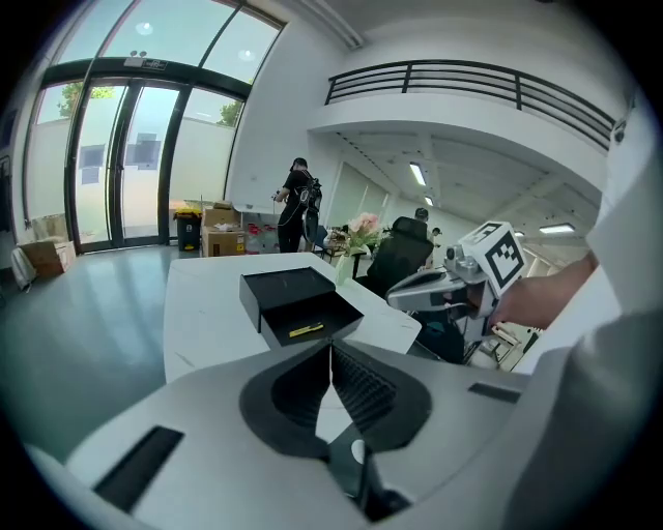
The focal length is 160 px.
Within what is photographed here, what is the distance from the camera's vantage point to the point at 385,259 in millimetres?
1519

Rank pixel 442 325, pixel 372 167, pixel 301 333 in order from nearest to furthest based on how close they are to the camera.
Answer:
1. pixel 301 333
2. pixel 442 325
3. pixel 372 167

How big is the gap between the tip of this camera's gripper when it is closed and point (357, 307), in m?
0.451

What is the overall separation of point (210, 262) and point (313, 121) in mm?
3204

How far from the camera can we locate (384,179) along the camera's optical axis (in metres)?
4.996

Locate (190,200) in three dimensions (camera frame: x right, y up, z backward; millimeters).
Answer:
(-2241, 998, -1902)

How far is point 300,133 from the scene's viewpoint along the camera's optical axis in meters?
2.426

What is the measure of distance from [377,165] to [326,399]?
5259 millimetres

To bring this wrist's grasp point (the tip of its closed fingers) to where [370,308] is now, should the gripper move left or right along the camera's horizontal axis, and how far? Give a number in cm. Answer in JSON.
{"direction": "right", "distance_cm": 13.8}

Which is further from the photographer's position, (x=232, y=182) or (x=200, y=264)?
(x=232, y=182)

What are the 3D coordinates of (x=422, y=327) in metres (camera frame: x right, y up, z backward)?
(0.671, -0.479, -1.009)

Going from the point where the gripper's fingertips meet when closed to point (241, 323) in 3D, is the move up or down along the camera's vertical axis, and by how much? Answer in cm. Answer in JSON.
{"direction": "down", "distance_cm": 9.6}

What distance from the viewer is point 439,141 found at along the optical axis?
1.852 m

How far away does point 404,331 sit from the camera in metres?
0.471

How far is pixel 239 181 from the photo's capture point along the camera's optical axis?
215.3 centimetres

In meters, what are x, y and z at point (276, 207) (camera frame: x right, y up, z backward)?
(-1.042, 1.055, -2.811)

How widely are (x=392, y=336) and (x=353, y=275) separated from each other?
3.709ft

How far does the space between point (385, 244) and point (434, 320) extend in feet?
2.716

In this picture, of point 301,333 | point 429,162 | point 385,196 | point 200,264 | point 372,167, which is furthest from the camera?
point 385,196

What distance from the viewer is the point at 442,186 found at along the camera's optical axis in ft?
11.745

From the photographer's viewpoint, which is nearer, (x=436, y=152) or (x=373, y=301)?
(x=373, y=301)

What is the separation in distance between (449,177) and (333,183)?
2871 mm

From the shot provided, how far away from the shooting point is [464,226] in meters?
3.902

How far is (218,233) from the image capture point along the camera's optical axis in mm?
1633

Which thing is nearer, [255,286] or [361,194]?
[255,286]

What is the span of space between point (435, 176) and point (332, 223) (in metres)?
2.941

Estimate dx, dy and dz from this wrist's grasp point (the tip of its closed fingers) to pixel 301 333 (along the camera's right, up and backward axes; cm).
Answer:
(-7.9, -12.3, -25.4)
